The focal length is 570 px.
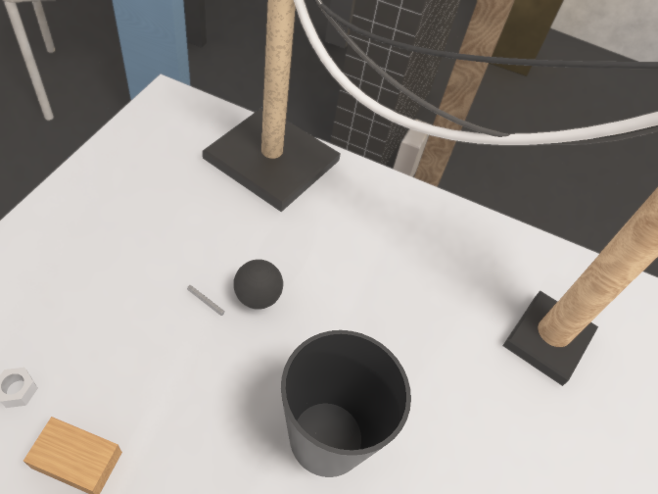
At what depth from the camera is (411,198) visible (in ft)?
1.969

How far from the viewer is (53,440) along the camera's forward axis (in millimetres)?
394

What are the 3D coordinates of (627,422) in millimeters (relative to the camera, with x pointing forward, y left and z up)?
(483, -240, -142)

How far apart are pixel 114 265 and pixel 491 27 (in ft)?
3.444

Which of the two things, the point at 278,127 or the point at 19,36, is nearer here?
the point at 278,127

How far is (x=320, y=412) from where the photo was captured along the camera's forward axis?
44.9cm

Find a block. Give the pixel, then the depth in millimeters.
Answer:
(73, 456), 390 millimeters

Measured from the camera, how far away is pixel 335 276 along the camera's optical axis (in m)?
0.530

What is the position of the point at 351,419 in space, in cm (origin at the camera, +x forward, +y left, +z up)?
(44.9, -1.7, -13.4)

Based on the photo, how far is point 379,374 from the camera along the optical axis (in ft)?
1.311

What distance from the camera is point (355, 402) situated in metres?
0.438

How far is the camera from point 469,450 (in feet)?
1.482

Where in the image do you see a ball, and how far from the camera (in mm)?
(258,284), 468 mm

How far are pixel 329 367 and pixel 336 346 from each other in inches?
1.03

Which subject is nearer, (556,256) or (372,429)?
(372,429)

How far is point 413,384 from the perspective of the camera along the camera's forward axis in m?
0.478

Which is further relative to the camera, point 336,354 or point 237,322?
point 237,322

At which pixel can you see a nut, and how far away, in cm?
[10, 379], 42.7 cm

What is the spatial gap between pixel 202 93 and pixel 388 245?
28.7 centimetres

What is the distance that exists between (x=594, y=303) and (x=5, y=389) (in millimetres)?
451
